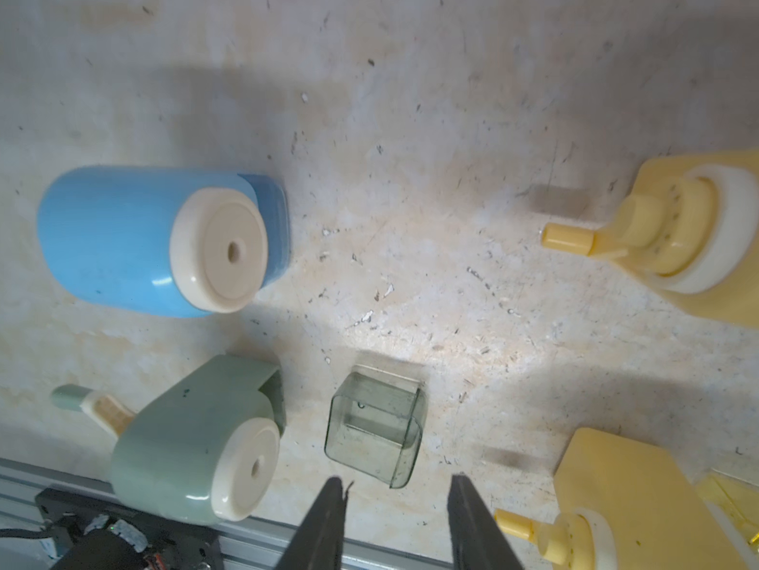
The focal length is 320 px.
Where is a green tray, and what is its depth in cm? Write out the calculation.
Position in the image: (375, 426)
Edges: (329, 415), (421, 438)
Size in the image = √((421 − 329)² + (438 − 415)²) = 95 px
True size ≈ 6.3 cm
Depth = focal length × true size / size in the image = 320 × 6.3 / 95 = 21.2 cm
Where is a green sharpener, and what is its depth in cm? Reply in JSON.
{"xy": [194, 443], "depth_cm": 15.9}
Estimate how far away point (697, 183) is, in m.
0.095
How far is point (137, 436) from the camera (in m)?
0.161
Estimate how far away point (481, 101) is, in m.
0.154
